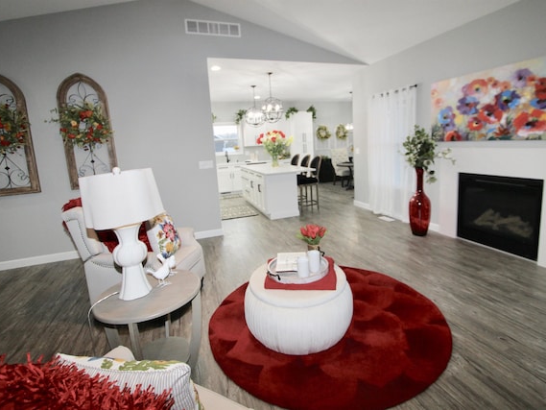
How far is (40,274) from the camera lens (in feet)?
13.5

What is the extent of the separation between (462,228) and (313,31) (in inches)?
138

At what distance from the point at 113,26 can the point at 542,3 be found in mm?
4987

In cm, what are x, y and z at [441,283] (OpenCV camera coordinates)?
(165, 77, 308)

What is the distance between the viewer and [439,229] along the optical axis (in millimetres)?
4595

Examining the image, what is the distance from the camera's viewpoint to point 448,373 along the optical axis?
194 cm

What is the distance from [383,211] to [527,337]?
3.70 m

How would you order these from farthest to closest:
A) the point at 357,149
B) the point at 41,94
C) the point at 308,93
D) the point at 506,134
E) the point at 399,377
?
the point at 308,93
the point at 357,149
the point at 41,94
the point at 506,134
the point at 399,377

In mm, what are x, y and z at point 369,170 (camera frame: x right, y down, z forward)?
(1860, -662, 6068)

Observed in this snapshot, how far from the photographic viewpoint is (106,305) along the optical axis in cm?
184

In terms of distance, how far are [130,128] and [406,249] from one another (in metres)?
4.14

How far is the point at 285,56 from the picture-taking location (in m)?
5.17

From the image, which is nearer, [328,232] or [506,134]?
[506,134]

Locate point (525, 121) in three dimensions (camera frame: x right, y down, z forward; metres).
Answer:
(2.68, -0.89, 3.34)

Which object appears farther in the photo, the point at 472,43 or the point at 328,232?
the point at 328,232

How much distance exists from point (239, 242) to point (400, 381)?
3221 millimetres

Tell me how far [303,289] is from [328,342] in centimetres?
37

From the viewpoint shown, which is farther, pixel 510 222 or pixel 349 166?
pixel 349 166

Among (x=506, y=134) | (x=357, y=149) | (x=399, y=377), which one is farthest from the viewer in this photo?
(x=357, y=149)

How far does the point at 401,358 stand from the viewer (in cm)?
205

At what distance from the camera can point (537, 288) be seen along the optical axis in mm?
2868

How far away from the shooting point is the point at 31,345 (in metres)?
2.53

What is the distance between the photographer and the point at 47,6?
3.93 m
